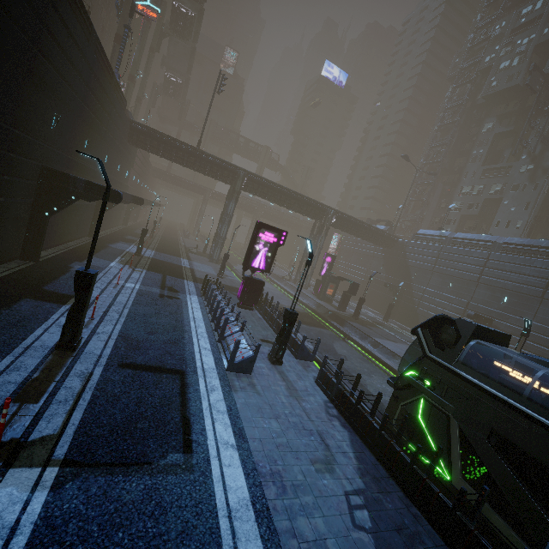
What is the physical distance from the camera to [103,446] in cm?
562

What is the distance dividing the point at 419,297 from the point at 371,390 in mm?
26365

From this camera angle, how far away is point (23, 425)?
5.47 meters

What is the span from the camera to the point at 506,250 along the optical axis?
30.1 m

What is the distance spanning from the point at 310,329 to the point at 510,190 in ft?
145

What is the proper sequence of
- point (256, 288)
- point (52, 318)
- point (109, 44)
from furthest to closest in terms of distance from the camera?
point (109, 44) → point (256, 288) → point (52, 318)

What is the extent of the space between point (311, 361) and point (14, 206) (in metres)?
15.5

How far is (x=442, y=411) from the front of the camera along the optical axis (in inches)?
336

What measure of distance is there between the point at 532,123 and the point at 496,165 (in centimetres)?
684

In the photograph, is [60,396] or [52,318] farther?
[52,318]

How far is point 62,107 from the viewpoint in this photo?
564 inches

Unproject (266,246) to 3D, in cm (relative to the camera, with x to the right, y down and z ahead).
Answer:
(-56, -192, 1888)

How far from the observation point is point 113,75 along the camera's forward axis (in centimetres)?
2109

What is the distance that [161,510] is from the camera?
4.81 metres

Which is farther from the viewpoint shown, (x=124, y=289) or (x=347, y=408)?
(x=124, y=289)

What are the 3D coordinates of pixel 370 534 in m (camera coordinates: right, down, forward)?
(1.99, 5.41, 5.70)

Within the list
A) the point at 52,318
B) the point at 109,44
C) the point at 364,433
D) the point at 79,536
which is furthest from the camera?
the point at 109,44

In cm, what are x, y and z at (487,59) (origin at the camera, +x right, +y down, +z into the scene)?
(3948, -3980, 5084)

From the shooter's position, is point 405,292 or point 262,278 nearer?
point 405,292

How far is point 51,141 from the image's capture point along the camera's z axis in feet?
47.0

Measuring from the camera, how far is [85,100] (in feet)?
53.5

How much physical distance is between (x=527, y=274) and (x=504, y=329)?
19.6ft

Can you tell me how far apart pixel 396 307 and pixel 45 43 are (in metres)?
42.2
